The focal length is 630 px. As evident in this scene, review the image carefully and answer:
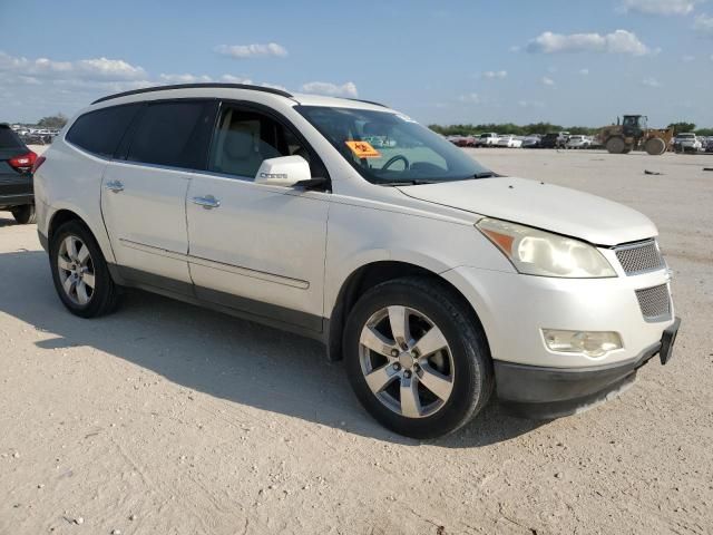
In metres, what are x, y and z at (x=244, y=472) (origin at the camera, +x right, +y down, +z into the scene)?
(-0.52, 0.96, 2.94)

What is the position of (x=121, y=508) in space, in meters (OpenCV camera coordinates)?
(-0.98, 1.01, 2.64)

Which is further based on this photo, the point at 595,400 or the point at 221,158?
the point at 221,158

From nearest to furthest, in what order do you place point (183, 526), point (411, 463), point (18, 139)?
point (183, 526) < point (411, 463) < point (18, 139)

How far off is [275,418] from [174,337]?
1598mm

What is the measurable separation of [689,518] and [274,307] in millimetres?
2396

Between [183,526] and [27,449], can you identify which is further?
[27,449]

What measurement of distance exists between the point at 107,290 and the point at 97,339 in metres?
0.48

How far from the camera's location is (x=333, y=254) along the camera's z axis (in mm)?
3477

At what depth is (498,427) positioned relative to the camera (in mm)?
3451

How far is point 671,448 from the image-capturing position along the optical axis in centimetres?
319

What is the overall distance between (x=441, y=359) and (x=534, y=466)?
673 mm

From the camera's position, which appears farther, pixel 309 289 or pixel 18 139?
pixel 18 139

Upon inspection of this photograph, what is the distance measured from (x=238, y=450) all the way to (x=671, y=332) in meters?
2.28

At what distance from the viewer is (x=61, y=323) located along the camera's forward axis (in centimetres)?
503

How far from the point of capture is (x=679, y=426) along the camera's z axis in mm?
3408

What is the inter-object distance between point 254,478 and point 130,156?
9.34 ft

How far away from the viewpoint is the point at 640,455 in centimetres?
313

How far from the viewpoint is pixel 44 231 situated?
5.45 meters

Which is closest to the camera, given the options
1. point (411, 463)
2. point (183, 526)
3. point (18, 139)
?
point (183, 526)

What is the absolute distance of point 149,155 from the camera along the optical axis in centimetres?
459

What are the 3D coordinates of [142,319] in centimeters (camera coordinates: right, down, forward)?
(-175, 42, 515)

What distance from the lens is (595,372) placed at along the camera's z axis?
2918mm
